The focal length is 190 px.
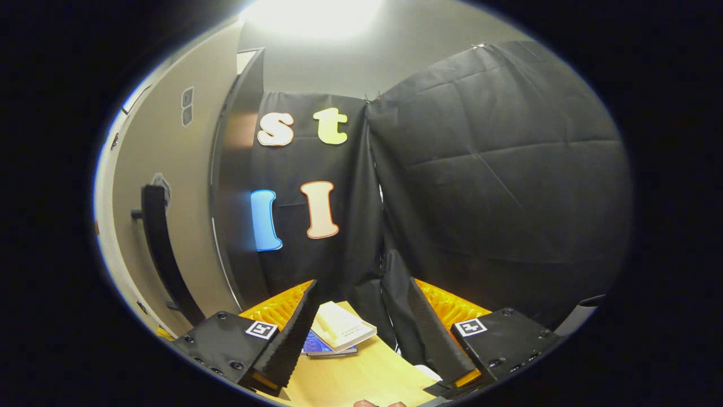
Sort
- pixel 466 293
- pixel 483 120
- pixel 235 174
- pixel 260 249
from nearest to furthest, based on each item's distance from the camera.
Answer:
pixel 235 174 → pixel 483 120 → pixel 466 293 → pixel 260 249

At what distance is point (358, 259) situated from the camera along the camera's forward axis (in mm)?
902

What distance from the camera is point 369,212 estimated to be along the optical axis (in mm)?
919

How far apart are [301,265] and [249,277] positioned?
0.42 meters

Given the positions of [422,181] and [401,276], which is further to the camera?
[401,276]

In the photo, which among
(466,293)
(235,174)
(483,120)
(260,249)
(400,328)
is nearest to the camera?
(235,174)

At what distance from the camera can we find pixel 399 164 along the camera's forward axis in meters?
0.77

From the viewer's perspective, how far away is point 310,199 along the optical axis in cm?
80.2

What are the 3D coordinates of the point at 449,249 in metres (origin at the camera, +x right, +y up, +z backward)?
(0.322, -0.175, -0.586)

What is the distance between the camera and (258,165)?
67.1 centimetres

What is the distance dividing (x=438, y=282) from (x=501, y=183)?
503mm

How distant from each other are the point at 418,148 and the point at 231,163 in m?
0.63

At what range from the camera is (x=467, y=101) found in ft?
1.43

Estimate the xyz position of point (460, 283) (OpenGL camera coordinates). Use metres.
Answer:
(0.370, -0.323, -0.544)

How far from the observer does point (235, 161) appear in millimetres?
326

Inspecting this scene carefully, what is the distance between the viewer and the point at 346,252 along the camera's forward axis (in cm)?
90.9

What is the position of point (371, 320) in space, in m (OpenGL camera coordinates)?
(0.055, -0.728, -0.833)

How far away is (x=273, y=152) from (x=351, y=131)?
45.4 centimetres

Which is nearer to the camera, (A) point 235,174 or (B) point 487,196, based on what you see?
(A) point 235,174

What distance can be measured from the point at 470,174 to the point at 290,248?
783mm

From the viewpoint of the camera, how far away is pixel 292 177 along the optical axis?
0.76 meters

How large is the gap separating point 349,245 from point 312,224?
24.0 cm

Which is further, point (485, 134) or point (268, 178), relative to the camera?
point (268, 178)
